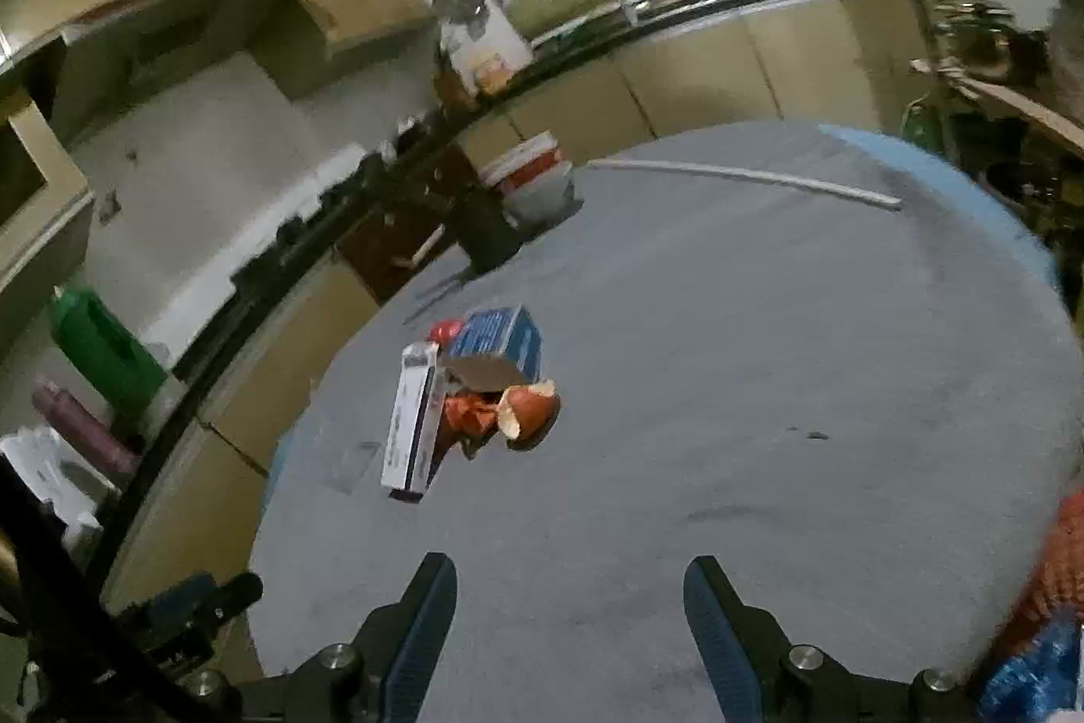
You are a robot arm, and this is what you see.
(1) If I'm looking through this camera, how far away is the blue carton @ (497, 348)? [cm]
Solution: 36.6 centimetres.
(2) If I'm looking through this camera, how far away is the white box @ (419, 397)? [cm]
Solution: 37.6 centimetres.
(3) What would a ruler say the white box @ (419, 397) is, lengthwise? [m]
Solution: 0.123 metres.
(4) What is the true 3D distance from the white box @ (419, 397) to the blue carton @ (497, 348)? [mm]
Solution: 76 millimetres.
